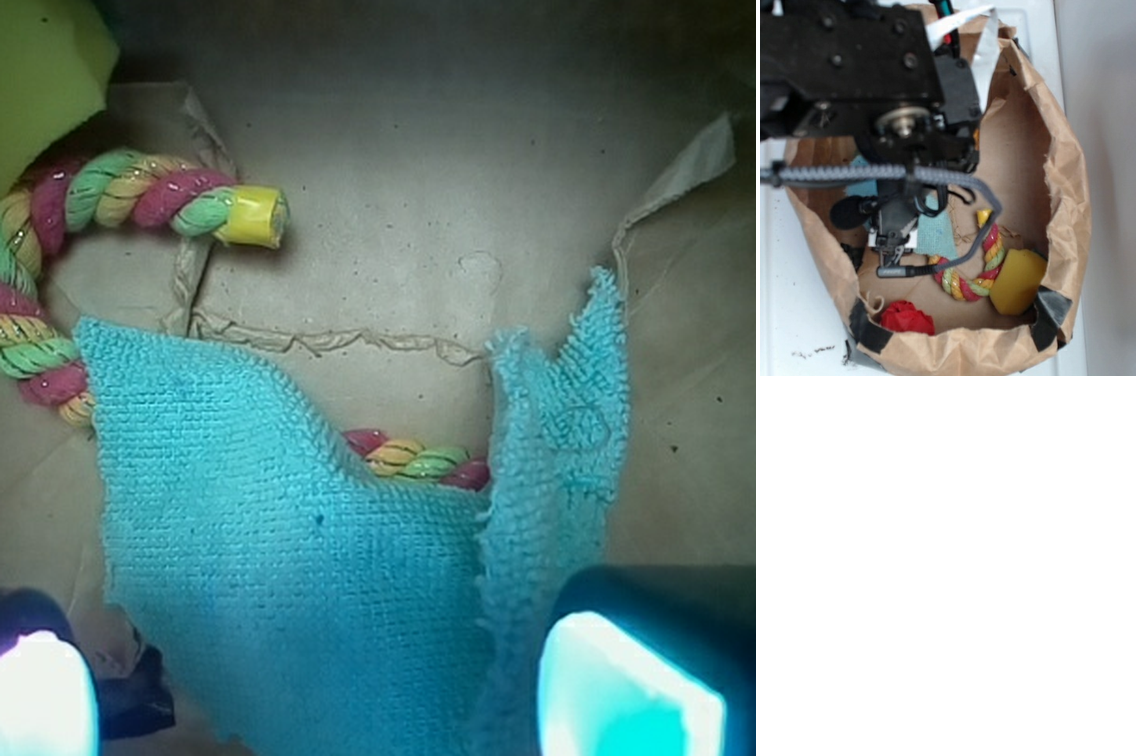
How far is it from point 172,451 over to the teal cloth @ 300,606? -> Approximately 4.2 centimeters.
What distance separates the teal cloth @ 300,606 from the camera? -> Approximately 10.2 centimeters.
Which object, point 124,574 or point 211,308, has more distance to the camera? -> Point 211,308.
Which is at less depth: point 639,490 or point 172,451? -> Point 172,451.
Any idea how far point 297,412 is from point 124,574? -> Approximately 5.0 centimeters.
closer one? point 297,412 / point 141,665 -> Point 297,412.
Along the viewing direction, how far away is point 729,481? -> Approximately 15.6 centimeters.
